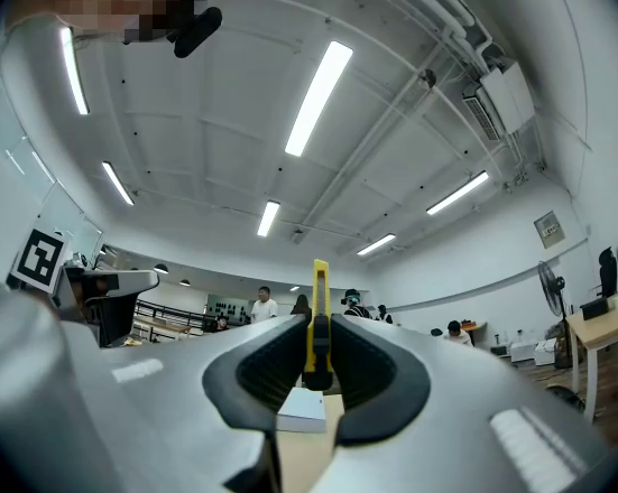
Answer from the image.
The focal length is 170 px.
the spot at (350, 258) rearward offset from the spot at (433, 147): 3.80 m
the spot at (388, 203) rearward offset from the spot at (415, 148): 1.25 m
less depth (the spot at (430, 160) vs the spot at (415, 212)): the spot at (430, 160)
the spot at (430, 160) / the spot at (415, 212) distance: 1.40 m
the spot at (412, 196) camera range: 3.09 m
real distance the spot at (350, 258) to the spot at (412, 196): 3.19 m
